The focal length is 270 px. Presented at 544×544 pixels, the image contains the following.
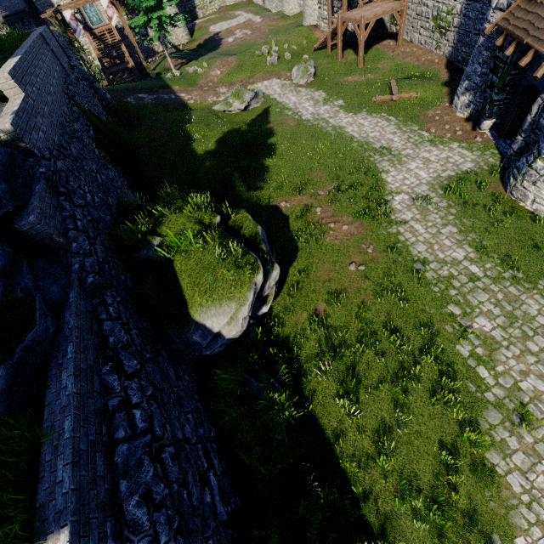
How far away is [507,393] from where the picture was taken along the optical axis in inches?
301

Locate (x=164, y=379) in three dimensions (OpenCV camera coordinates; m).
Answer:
(-2.77, 2.77, 7.00)

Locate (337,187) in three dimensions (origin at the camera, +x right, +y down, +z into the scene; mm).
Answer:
(3506, -4501, 14477)

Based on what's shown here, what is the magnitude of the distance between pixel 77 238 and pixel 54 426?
4727mm

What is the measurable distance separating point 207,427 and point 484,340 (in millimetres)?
8770

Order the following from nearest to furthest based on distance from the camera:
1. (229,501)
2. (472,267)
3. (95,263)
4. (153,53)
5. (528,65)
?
(229,501), (95,263), (472,267), (528,65), (153,53)

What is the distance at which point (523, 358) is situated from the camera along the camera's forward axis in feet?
26.6

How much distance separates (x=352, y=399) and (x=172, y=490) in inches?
213

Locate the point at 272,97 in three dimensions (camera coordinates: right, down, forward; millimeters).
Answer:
(36, -14971, 23312)

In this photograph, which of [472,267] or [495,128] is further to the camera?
[495,128]

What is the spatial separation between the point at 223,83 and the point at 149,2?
9.69 meters

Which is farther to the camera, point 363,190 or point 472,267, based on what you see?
point 363,190

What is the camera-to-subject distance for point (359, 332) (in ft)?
31.2

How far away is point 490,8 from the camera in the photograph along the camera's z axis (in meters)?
13.5

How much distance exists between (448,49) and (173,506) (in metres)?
29.4

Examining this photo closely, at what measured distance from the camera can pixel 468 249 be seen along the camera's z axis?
10.7 metres

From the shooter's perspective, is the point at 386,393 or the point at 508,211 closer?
the point at 386,393

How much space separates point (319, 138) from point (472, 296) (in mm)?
13310

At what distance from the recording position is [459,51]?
19031mm

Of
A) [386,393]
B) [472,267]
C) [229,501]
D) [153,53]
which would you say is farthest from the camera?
[153,53]

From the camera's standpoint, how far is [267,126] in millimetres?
20000

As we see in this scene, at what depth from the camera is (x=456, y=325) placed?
903cm

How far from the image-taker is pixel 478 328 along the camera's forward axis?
29.0ft
